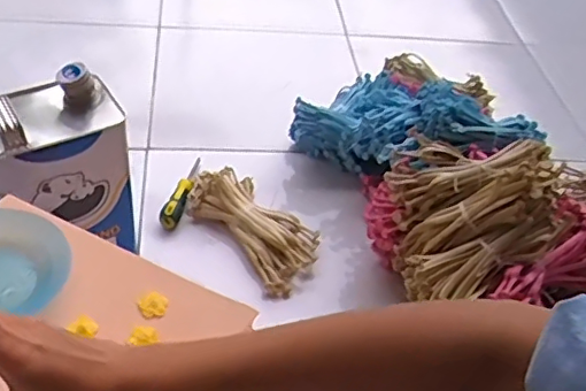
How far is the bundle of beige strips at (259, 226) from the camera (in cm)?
93.0
